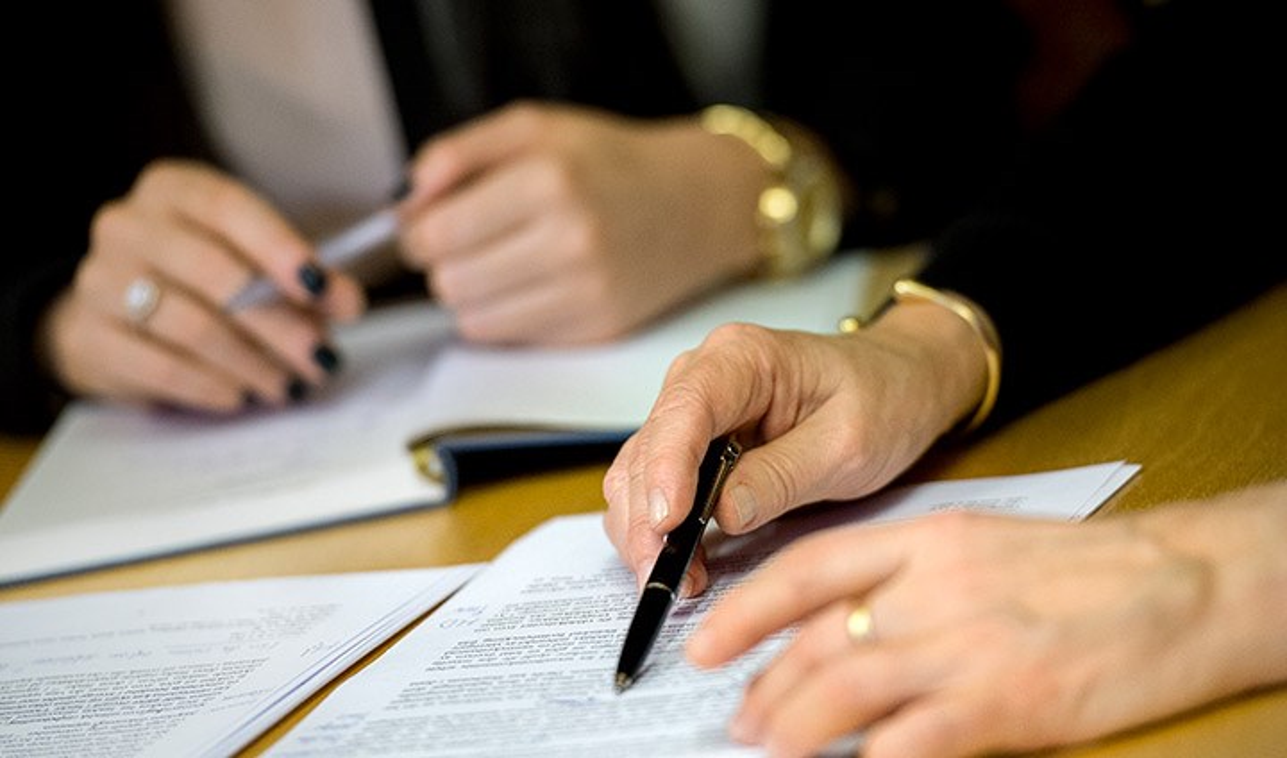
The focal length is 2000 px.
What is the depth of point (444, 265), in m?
1.297
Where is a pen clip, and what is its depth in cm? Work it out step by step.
Pixel: (721, 476)
Edges: (701, 521), (735, 438)
Size in pixels = √((735 − 701)² + (521 − 438)²) = 90 px
Actual size ≈ 3.9 cm
Depth = focal length × actual size / size in pixels = 2000 × 3.9 / 90 = 86.7 cm
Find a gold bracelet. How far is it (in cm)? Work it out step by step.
Pixel: (967, 317)
Edges: (894, 286), (1000, 379)
Size in pixels = √((1000 − 894)² + (379 − 286)²) = 141 px
Actual size ≈ 7.2 cm
Depth = focal length × actual size / size in pixels = 2000 × 7.2 / 141 = 102.1 cm
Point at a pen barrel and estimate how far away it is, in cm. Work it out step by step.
Pixel: (644, 630)
Edges: (626, 674), (662, 589)
Size in pixels = √((662 − 626)² + (674 − 589)²) = 92 px
Actual size ≈ 3.7 cm
Depth = focal length × actual size / size in pixels = 2000 × 3.7 / 92 = 80.4 cm
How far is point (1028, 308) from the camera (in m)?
1.041
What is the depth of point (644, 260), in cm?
128.8
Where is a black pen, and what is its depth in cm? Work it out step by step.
Pixel: (674, 562)
Edges: (617, 690), (730, 438)
Size in pixels = √((730 − 617)² + (690 − 438)²) = 276 px
Actual size ≈ 11.4 cm
Depth = focal length × actual size / size in pixels = 2000 × 11.4 / 276 = 82.6 cm
